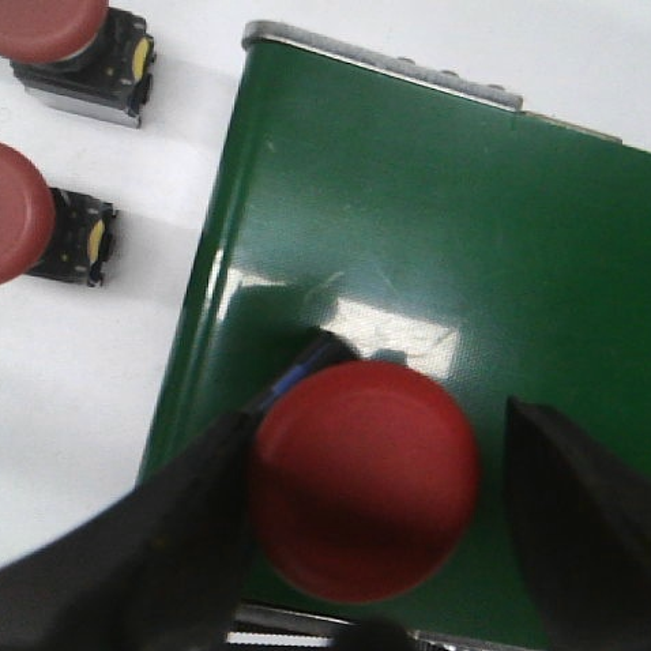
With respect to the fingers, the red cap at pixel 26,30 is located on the left.
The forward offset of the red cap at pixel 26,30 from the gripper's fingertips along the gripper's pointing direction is 9.0 centimeters.
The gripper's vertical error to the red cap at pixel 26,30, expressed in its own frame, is 7.5 centimeters up.
